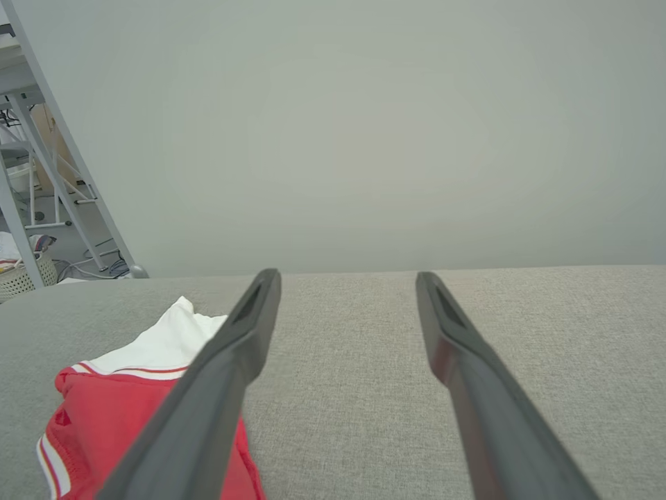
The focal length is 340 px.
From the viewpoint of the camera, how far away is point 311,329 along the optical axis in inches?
13.86

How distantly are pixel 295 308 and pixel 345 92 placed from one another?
0.350 meters

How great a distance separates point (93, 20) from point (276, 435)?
72.1 centimetres

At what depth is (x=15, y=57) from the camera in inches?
30.33

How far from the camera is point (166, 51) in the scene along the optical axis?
0.563 m

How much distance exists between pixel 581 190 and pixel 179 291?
630mm

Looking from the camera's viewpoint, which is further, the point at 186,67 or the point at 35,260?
the point at 35,260

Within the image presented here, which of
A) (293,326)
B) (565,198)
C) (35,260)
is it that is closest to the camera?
(293,326)

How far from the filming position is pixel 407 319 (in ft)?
1.139

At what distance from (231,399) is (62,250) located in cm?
215.1

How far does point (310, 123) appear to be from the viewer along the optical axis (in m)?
0.569

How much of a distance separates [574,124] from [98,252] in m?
1.835

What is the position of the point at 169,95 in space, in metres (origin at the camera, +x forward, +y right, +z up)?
(0.603, -0.293, 0.276)

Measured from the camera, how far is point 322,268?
0.719 m

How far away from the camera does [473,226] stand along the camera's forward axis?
1.951 feet

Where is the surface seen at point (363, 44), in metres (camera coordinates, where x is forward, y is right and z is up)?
(0.492, 0.045, 0.300)

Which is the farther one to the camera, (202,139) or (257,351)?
(202,139)

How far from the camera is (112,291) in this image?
0.508 meters

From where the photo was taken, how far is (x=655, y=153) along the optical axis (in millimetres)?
479

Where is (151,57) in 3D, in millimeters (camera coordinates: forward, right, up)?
(576, -313, 331)

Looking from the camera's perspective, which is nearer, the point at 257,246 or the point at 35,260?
the point at 257,246

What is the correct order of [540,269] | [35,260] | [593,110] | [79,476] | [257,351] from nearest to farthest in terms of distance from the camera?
[257,351], [79,476], [540,269], [593,110], [35,260]

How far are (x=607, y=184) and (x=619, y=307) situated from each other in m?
0.284
